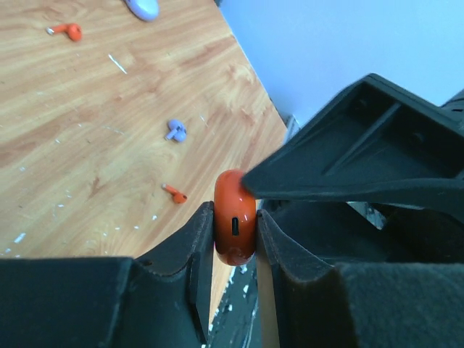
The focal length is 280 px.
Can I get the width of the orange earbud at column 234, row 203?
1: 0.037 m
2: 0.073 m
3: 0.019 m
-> 3
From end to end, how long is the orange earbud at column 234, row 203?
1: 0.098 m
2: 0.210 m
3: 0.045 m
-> 3
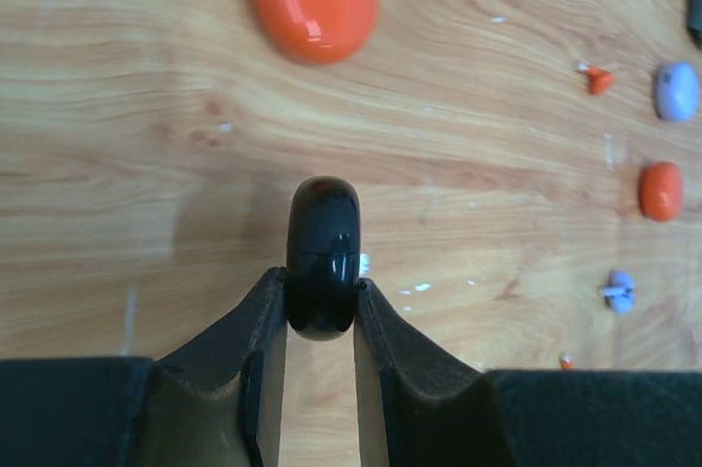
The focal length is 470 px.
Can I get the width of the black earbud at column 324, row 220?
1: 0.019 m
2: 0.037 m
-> 1
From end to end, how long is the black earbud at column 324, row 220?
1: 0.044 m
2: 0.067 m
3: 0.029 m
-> 1
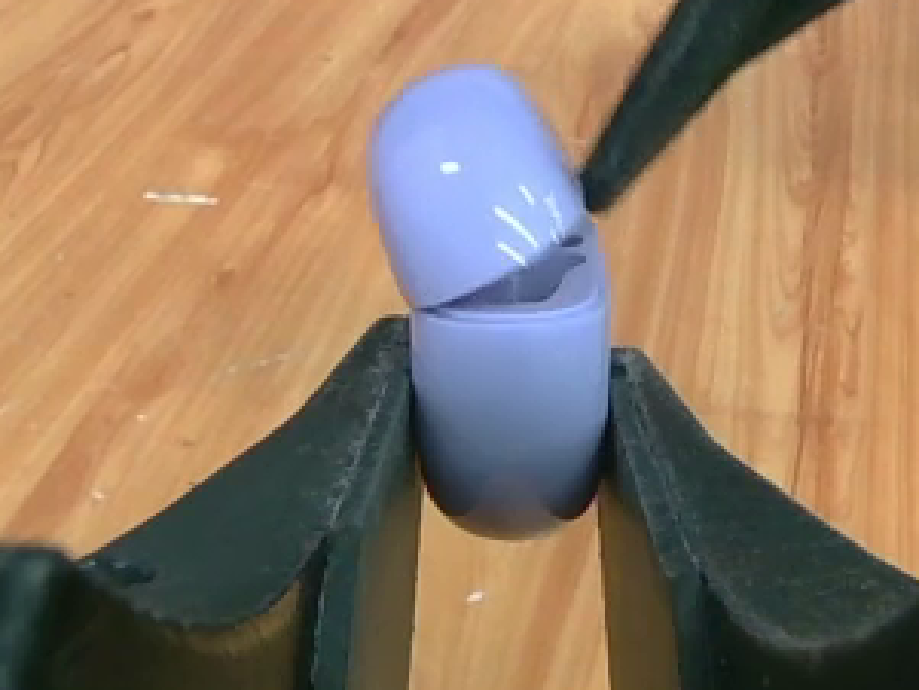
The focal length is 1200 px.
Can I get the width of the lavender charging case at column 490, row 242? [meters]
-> 0.019 m.
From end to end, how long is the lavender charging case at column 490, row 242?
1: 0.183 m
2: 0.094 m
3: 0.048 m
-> 3
